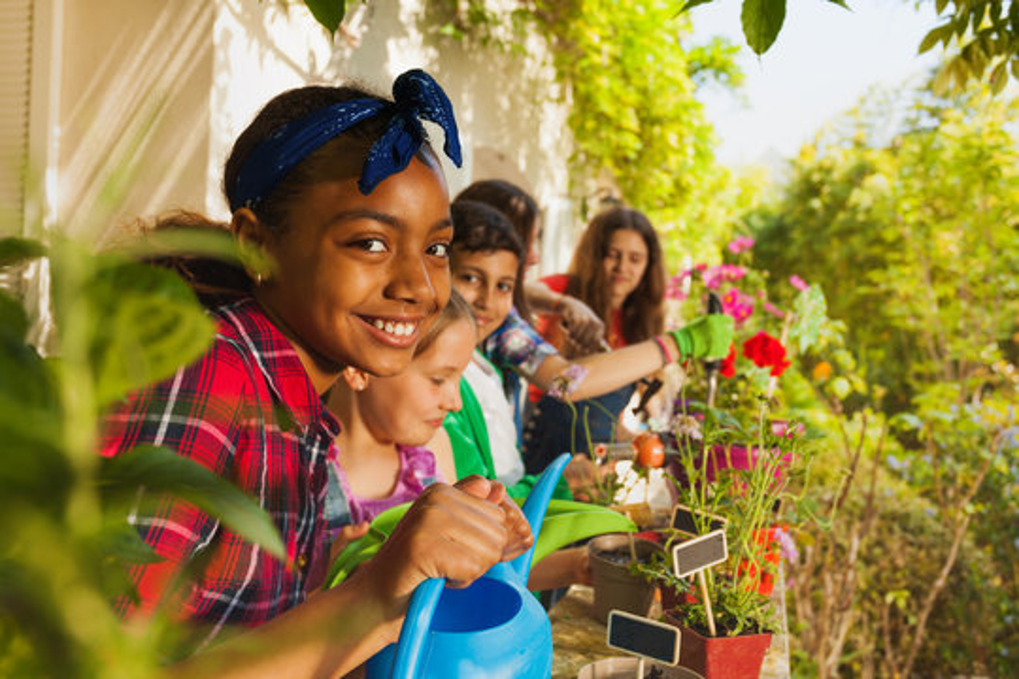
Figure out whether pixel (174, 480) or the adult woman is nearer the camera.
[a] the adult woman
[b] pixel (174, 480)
[b]
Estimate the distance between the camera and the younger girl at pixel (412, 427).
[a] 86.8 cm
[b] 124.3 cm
[b]
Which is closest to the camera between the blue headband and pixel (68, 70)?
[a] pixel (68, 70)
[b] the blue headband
[b]
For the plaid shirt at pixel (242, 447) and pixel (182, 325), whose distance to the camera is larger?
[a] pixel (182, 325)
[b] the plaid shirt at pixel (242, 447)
[b]
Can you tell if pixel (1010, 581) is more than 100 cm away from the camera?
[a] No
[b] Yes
[b]
